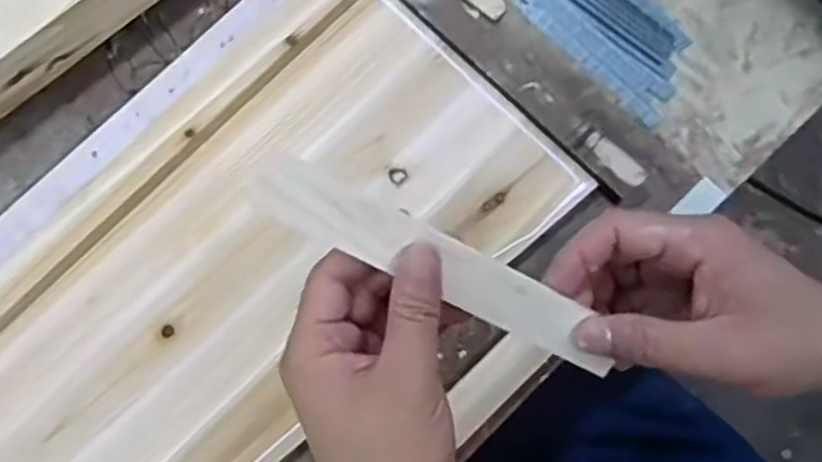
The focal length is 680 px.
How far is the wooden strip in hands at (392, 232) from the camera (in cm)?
32.0
